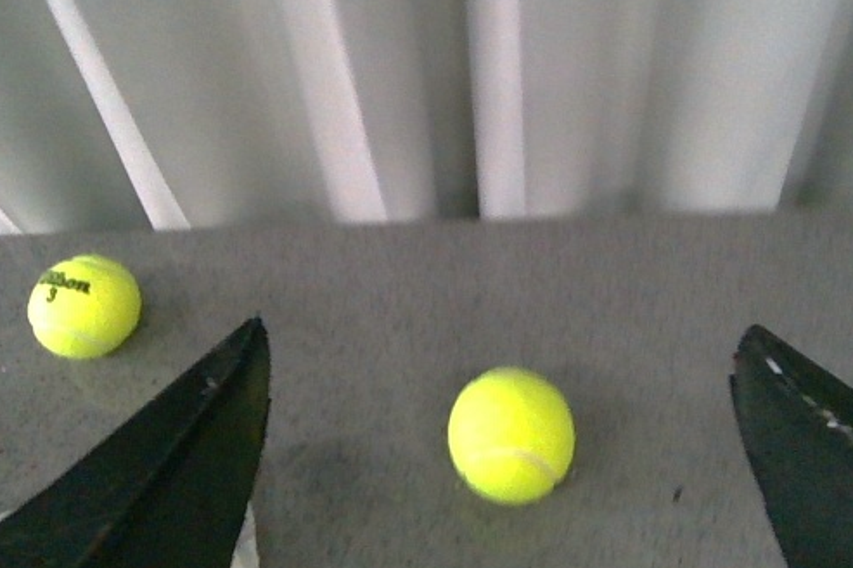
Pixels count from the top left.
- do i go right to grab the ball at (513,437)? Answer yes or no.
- Yes
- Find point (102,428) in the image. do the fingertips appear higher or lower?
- The fingertips are higher in the image.
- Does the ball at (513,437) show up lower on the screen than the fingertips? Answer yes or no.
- Yes.
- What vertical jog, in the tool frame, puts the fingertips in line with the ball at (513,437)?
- Shift 8.5 inches down.
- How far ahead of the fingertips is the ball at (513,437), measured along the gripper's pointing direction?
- 6.4 inches or so.
